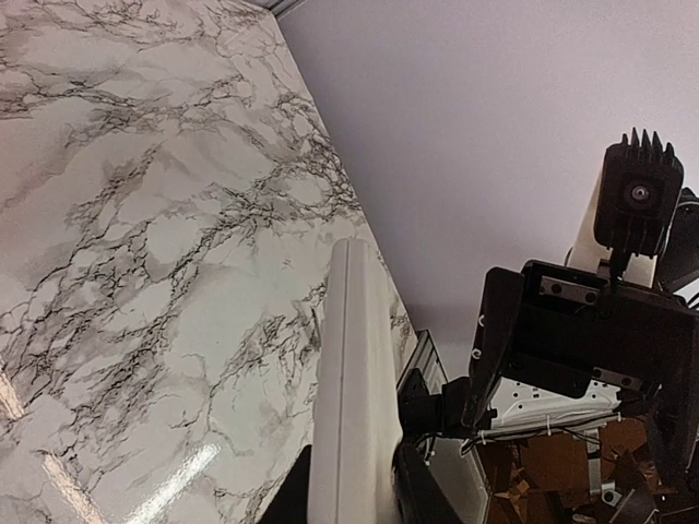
Prompt: Let me know the depth of pixel x=398, y=247.
A. 143.1 centimetres
B. 70.2 centimetres
Response: B.

Prompt: At what distance from the camera does pixel x=509, y=15 appear?
A. 47.9 centimetres
B. 75.9 centimetres
Response: A.

Prompt: Ranking pixel x=234, y=369 and pixel x=559, y=307 by distance from the camera, which comes out farther?
A. pixel x=234, y=369
B. pixel x=559, y=307
Response: A.

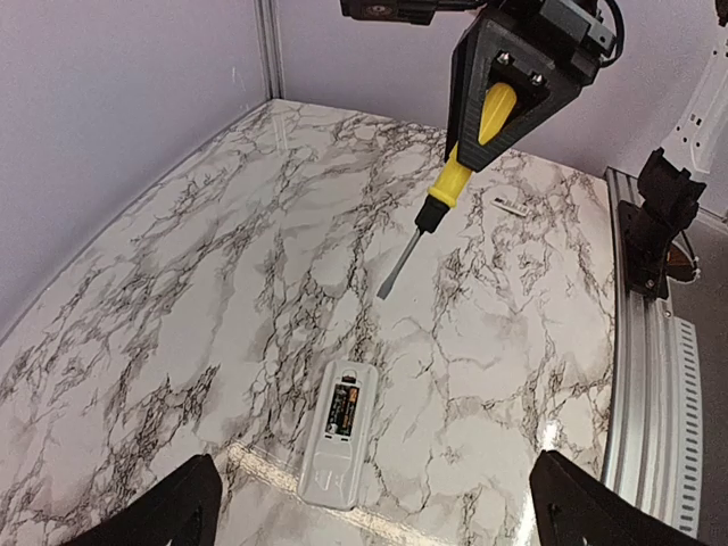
Prompt: Let me know the depth of pixel x=173, y=98.
A. 31.4 centimetres
B. 56.3 centimetres
Response: B.

Prompt: At what distance from the camera does pixel x=600, y=503 appear?
A. 9.8 centimetres
B. 3.7 centimetres
C. 2.3 centimetres
D. 6.0 centimetres
Response: D.

Prompt: Ranking pixel x=659, y=516 and pixel x=107, y=48 by distance from the camera, which comes out farther?
A. pixel x=107, y=48
B. pixel x=659, y=516
Response: A.

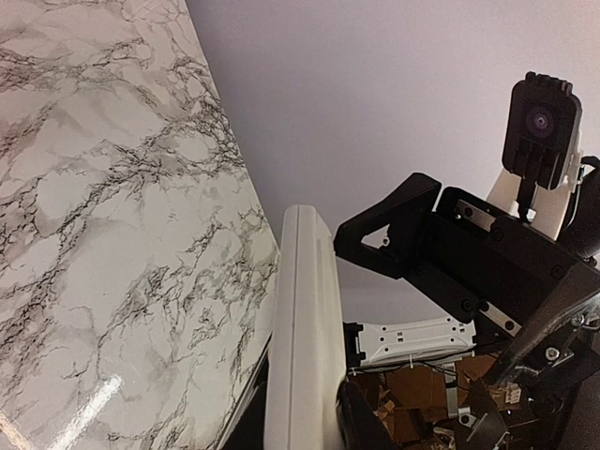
Prompt: Let me know the depth of pixel x=259, y=227.
A. 98.5 centimetres
B. 59.9 centimetres
C. 162.0 centimetres
Response: B.

Prompt: At what distance from the camera does pixel x=467, y=114 appear?
A. 78.1 centimetres
B. 51.7 centimetres
Response: B.

Prompt: Ranking pixel x=263, y=124 and pixel x=31, y=192 by distance from the camera, which comes out farther?
A. pixel x=31, y=192
B. pixel x=263, y=124
Response: B.

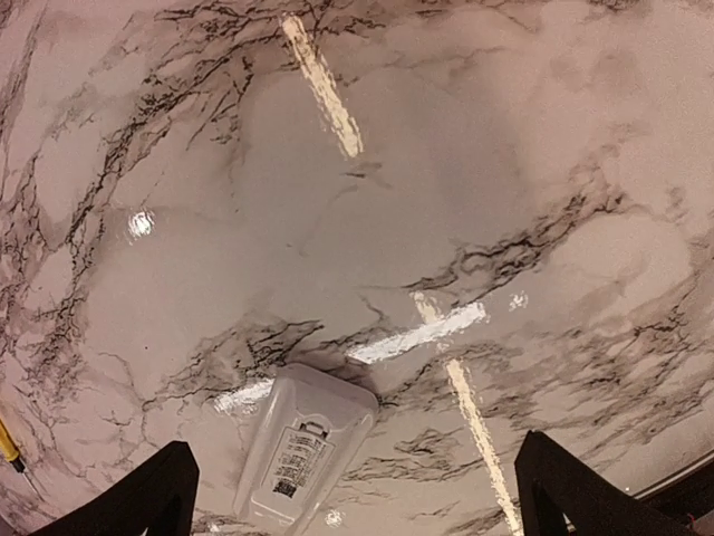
Prompt: Let me know the depth of pixel x=518, y=184.
A. 42.2 centimetres
B. 74.3 centimetres
C. 13.6 centimetres
D. 24.0 centimetres
Response: C.

Prompt: At what distance from the camera does pixel x=170, y=223 appear?
A. 16.0 centimetres
B. 3.6 centimetres
C. 5.9 centimetres
D. 9.7 centimetres
Response: A.

Prompt: Ranking pixel x=358, y=331 and pixel x=567, y=170 by distance from the camera, which comes out farther?
A. pixel x=567, y=170
B. pixel x=358, y=331
Response: B.

